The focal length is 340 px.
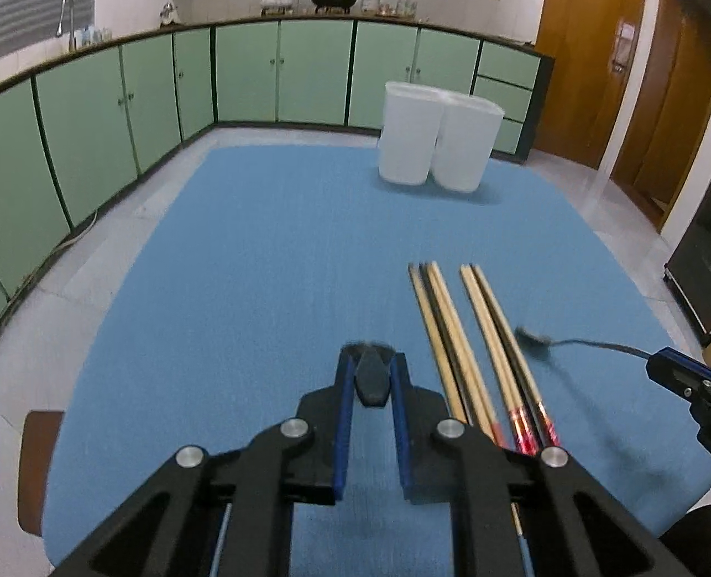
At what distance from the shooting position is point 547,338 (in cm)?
25.7

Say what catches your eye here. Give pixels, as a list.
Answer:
- black spoon [374, 382]

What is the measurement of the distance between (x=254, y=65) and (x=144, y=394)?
2.22 m

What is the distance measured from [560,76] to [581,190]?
0.98m

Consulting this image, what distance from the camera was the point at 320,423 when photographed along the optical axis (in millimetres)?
80

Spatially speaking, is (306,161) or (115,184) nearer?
(306,161)

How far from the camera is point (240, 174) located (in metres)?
0.42

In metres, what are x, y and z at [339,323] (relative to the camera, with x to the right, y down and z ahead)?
(-0.012, 0.027, 0.257)

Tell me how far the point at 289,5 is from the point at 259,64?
0.50 metres

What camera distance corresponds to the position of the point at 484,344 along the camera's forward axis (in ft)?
0.81

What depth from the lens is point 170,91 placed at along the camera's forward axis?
1443mm

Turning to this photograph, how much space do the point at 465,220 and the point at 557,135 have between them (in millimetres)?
2655

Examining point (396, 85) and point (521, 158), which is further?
point (521, 158)

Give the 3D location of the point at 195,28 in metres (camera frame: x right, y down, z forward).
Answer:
(-0.989, -1.545, 1.421)

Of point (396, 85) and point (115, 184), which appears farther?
point (115, 184)

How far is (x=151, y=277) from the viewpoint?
0.910ft

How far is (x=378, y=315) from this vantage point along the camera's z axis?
26.5cm

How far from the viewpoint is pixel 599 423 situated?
0.644 feet
